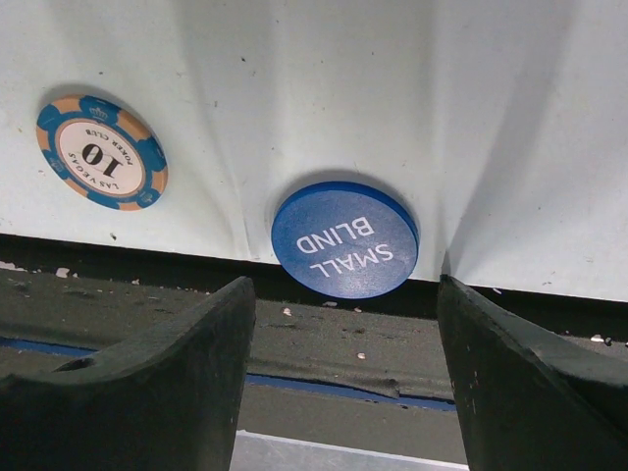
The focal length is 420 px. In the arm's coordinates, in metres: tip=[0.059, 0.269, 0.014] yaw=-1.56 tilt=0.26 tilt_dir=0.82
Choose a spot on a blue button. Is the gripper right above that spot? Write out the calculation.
Blue button: pixel (345, 239)
Going straight down, the gripper lands at: (346, 285)
Error right in the image ≈ 0.000 m
Error up in the image ≈ 0.020 m
Image right, in the arm's axes = (cos(yaw), sin(yaw)) = (cos(-1.56), sin(-1.56)) = (0.011, -1.000)
Image up, in the arm's axes = (-sin(yaw), cos(yaw)) = (1.000, 0.011)
Move = error right × image right + error up × image up = 0.000 × (0.011, -1.000) + 0.020 × (1.000, 0.011) = (0.020, 0.000) m
Goal = tip + move = (0.059, 0.269) + (0.020, 0.000) = (0.079, 0.269) m
Distance to move = √(0.020² + 0.000²) = 0.02000 m
Lined up (within 0.02 m)? 0.02000 ≥ 0.02, so no
